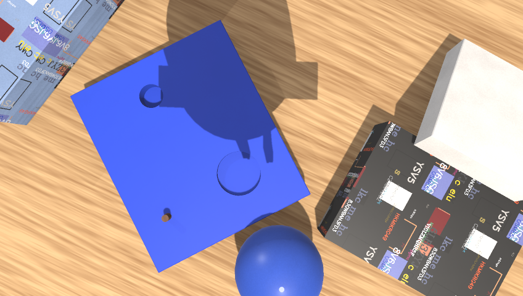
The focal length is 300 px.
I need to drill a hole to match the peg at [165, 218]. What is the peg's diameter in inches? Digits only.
0.2
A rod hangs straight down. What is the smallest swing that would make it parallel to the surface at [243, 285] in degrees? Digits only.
39
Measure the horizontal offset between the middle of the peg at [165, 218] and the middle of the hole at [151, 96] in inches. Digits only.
3.2
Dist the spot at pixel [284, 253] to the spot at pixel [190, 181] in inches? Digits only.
3.0
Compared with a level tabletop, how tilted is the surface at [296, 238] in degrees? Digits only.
65
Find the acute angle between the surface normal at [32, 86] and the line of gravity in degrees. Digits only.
90
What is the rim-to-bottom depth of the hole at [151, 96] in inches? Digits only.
0.3
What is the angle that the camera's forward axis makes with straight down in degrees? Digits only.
2
